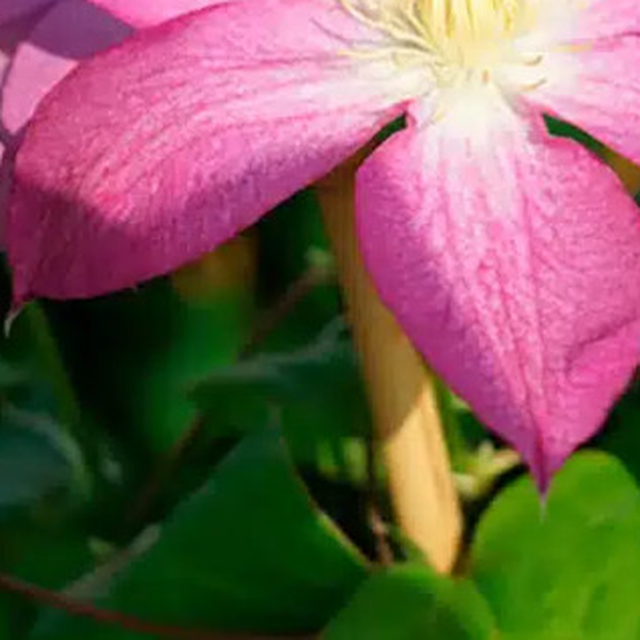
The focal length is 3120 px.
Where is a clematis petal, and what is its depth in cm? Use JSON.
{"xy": [182, 141], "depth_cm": 47.7}
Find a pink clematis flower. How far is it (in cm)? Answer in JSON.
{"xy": [429, 17], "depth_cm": 51.1}
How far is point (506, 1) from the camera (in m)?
0.513
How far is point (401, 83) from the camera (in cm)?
50.8
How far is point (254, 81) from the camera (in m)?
0.489
